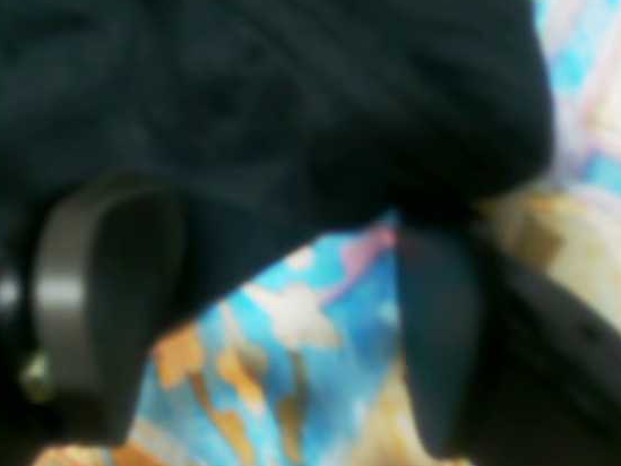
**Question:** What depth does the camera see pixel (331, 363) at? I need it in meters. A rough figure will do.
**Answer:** 0.12 m

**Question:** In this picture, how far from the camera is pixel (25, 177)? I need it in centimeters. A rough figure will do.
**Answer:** 13 cm

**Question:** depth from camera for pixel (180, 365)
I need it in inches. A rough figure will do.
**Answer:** 5 in

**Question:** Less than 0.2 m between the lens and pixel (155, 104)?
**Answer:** yes

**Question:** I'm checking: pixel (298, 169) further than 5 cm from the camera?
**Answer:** yes

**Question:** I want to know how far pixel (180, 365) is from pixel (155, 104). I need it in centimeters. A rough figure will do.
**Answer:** 6 cm

